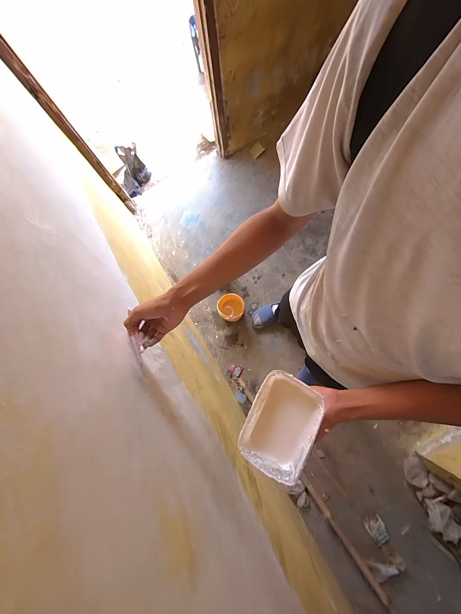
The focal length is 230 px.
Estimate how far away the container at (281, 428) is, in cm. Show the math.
Endpoints: (301, 381), (263, 473)
Real size ≈ 19.3 cm
Apparent size = √((301 − 263)² + (473 − 381)²) = 100 px
Depth = focal length × real size / apparent size = 230 × 19.3 / 100 = 44.4 cm
